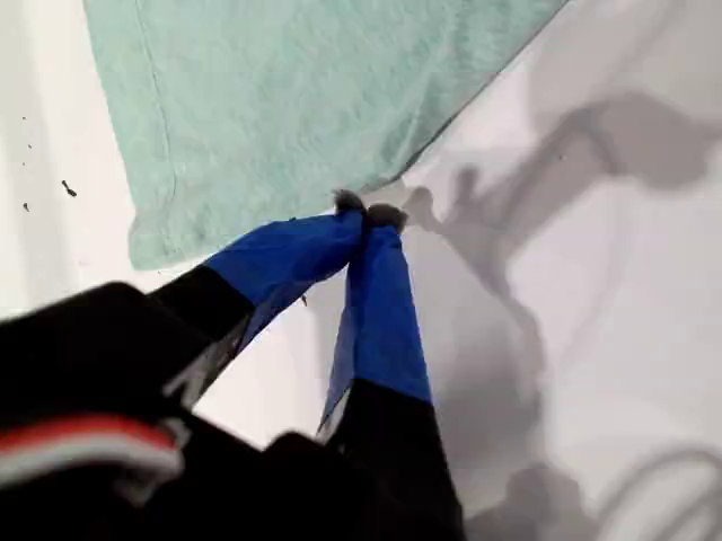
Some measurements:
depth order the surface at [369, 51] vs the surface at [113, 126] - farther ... The surface at [113, 126].
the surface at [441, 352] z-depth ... 0.18 m.
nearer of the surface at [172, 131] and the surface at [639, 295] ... The surface at [639, 295].
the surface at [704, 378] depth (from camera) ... 0.14 m.
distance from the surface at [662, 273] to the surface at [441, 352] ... 0.07 m.
